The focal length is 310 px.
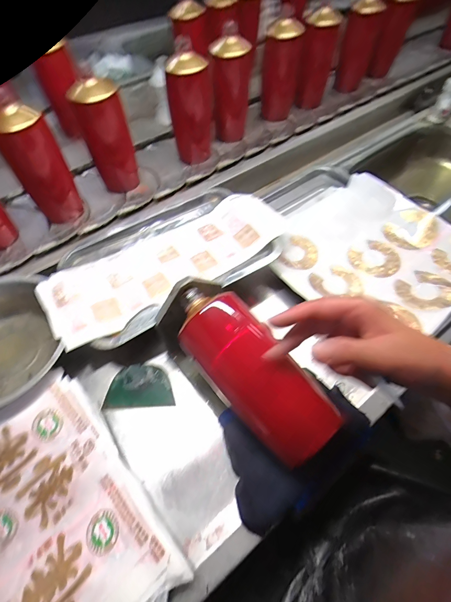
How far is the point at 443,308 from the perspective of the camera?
0.458m

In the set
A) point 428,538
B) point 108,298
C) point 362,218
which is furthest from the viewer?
point 362,218

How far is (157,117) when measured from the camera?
2.430 feet

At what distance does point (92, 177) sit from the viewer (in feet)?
2.179

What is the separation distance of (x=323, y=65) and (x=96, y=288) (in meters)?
0.693

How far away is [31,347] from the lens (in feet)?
1.508

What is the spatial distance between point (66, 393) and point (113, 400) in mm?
57

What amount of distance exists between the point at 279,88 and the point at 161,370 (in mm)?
691

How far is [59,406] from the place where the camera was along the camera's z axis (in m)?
0.383

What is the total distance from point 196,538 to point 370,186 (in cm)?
63.5

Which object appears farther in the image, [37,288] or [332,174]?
[332,174]

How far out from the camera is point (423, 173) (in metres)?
0.913

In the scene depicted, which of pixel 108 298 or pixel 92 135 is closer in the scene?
pixel 108 298

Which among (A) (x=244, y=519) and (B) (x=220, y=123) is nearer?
(A) (x=244, y=519)

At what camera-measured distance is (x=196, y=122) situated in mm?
600

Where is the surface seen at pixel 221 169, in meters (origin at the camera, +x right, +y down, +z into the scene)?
(-0.010, -0.281, 0.661)

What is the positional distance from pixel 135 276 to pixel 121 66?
2.578ft

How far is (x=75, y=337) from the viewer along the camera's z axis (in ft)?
1.296

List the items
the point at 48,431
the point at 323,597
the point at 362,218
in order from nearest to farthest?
the point at 323,597
the point at 48,431
the point at 362,218

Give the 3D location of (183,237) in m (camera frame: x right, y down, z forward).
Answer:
(-0.068, -0.103, 0.506)

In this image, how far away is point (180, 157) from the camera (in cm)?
67.6

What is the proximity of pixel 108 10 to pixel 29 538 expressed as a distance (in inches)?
58.93

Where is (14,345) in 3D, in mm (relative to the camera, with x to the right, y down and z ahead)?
(-313, 66, 458)
